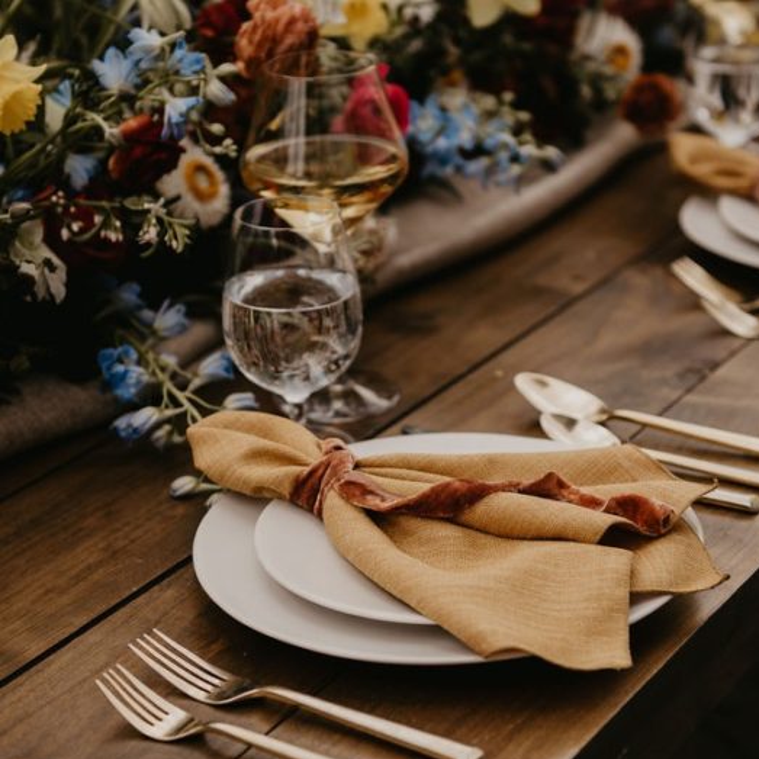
Straight-line distance, the folded napkin at (483, 530) to the knotted fabric tie at (459, 494): 23 mm.
Straight-line distance, the spot at (241, 508) to the stacked white plate at (328, 587): 115 mm.
Straight-line distance, the stemmed glassware at (331, 163) to the spot at (392, 584): 395 mm.
Straight-line distance, the spot at (433, 363) to the spot at (587, 604): 422 mm.
The range from the camera to the folded napkin at (483, 530) is 1084 mm.
From the lens, the stacked white plate at (328, 587) is about 1041 mm away.
